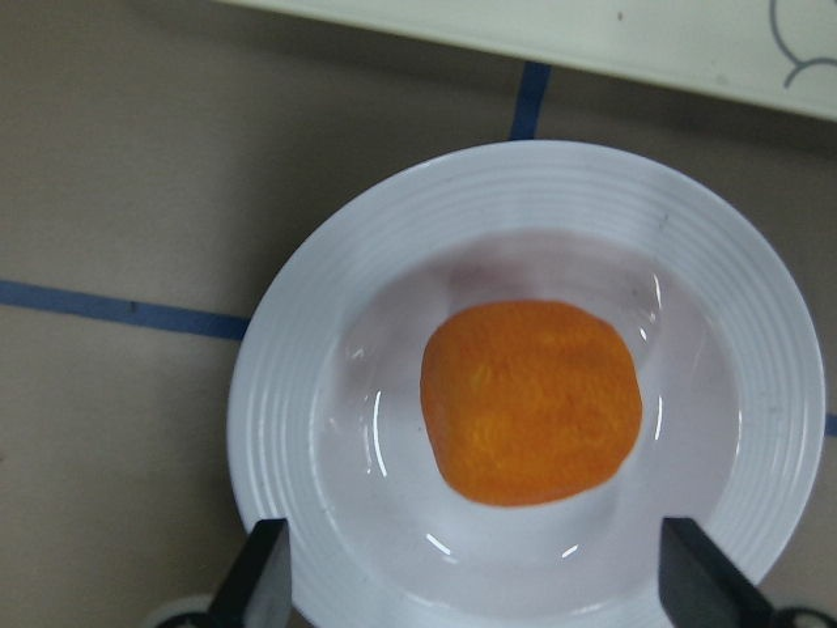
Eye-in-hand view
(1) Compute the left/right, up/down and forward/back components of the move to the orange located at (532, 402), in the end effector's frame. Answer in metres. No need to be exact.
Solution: Right: 0.02 m, up: 0.03 m, forward: 0.02 m.
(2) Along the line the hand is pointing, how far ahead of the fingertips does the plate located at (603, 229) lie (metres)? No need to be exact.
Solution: 0.06 m.
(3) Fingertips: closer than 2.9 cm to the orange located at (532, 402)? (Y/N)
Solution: N.
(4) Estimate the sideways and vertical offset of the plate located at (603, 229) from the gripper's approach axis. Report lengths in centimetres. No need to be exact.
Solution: Right: 5 cm, up: 8 cm.
